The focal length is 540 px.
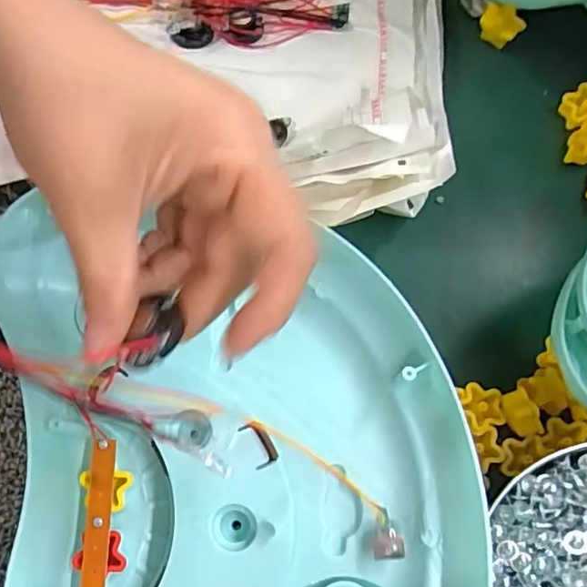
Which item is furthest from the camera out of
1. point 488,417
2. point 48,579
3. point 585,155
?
point 585,155

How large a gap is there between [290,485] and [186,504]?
0.052 meters

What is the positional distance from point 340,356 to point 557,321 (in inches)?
3.94

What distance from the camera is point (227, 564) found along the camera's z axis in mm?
235

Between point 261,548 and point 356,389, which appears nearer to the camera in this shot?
point 261,548

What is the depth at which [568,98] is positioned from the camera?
37.3 centimetres

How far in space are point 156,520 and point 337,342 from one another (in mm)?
130

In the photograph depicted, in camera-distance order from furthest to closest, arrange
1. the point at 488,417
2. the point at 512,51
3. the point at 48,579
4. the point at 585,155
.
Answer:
the point at 512,51 > the point at 585,155 > the point at 488,417 > the point at 48,579

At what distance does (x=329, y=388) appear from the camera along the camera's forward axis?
0.269 meters

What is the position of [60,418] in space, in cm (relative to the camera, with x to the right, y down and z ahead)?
(-10.6, 5.7, 23.1)

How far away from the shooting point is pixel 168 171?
15.9 cm

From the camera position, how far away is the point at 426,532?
23.6 centimetres

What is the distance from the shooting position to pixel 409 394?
0.841 ft

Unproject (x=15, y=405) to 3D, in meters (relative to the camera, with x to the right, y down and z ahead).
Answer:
(-0.162, 0.065, 0.292)

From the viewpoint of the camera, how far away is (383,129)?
0.971ft

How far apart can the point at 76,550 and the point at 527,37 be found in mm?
416

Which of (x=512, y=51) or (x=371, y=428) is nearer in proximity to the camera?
(x=371, y=428)

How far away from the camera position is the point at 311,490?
25.1 cm

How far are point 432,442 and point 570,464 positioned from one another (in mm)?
67

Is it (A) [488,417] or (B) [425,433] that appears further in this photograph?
(A) [488,417]

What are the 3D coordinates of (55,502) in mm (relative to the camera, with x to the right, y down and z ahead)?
(-114, 100, 237)

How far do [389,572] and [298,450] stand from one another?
68 mm

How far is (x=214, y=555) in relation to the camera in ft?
0.777
